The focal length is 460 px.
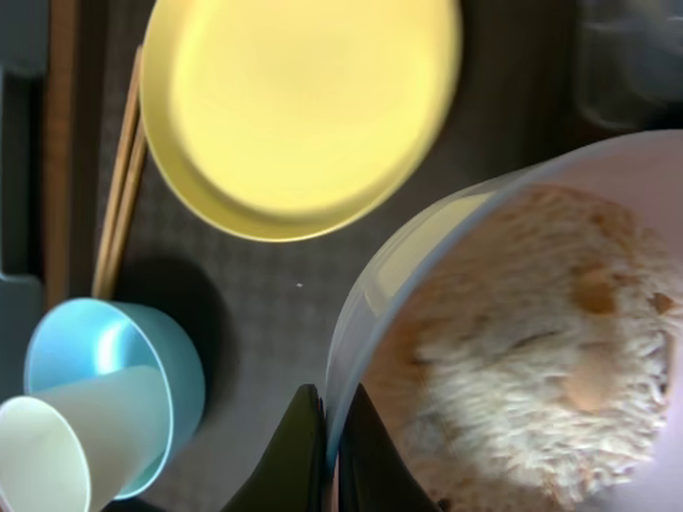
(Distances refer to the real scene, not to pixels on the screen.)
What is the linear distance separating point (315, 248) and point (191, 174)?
9.0 cm

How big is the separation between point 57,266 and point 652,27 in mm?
385

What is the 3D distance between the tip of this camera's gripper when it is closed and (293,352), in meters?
0.177

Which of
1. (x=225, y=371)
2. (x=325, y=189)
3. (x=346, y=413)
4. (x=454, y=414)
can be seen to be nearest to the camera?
(x=346, y=413)

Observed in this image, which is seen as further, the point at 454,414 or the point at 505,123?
the point at 505,123

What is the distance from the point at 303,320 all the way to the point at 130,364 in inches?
5.41

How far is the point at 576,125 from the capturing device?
0.693 ft

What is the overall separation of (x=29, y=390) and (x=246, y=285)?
15.6 centimetres

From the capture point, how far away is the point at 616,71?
0.663 feet

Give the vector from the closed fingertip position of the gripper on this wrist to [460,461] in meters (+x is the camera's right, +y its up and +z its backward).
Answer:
(0.038, -0.025, -0.040)

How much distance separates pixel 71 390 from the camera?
0.789 ft

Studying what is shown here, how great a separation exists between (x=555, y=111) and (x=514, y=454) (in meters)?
0.154

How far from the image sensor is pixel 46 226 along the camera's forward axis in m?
0.338

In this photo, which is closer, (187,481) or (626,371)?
(626,371)

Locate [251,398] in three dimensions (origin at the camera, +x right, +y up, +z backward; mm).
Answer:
(-56, -88, -281)

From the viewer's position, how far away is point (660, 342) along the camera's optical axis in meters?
0.134

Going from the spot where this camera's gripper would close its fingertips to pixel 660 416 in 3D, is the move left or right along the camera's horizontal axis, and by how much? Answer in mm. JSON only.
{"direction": "right", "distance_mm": 96}

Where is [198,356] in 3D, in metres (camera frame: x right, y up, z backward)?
(-0.092, -0.065, -0.294)

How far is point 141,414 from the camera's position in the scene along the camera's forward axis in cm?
25.4

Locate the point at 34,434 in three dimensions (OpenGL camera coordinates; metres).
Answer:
(-0.166, -0.097, -0.241)

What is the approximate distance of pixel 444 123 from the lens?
0.757 feet

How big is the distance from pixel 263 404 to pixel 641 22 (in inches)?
10.57

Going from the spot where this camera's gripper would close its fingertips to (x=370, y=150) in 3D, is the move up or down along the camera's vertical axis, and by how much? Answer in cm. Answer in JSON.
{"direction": "up", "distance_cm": 9.0}

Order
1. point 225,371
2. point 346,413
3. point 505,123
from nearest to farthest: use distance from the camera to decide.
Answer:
point 346,413 → point 505,123 → point 225,371

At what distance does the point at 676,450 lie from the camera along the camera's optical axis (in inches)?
5.32

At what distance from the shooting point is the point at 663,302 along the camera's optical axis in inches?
5.22

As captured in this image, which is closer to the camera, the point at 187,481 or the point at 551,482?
the point at 551,482
